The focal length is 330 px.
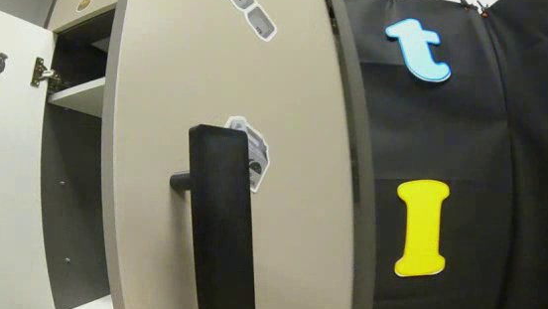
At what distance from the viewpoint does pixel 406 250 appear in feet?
2.90

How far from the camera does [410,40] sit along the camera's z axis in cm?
98.9

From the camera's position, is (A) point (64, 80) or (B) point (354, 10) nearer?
(A) point (64, 80)

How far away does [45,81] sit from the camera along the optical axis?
45.4cm

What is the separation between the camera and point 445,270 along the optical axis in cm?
84.1

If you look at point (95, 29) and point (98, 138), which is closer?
point (95, 29)

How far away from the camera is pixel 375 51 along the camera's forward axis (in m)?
1.00

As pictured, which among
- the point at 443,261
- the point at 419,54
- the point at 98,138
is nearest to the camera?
the point at 98,138

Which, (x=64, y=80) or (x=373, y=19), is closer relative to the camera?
(x=64, y=80)

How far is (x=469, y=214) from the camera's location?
33.65 inches

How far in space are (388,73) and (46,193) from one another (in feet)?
3.34

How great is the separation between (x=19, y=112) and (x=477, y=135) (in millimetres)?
1181

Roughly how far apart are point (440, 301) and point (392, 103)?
0.73 meters

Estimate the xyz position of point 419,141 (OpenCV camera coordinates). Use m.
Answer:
(0.458, -0.057, 0.927)

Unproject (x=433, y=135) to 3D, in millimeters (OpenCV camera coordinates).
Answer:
(506, -81, 920)

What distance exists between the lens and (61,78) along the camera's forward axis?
1.627ft

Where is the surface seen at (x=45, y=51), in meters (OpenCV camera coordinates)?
(-0.414, -0.239, 0.452)

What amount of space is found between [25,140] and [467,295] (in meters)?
1.25

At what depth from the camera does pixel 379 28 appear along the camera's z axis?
102.5 centimetres

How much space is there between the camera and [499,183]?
2.758 feet

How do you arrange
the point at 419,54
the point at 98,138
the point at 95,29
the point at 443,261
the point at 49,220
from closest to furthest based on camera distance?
the point at 49,220 → the point at 95,29 → the point at 98,138 → the point at 443,261 → the point at 419,54

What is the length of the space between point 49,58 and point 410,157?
38.59 inches

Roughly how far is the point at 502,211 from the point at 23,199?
1.24m
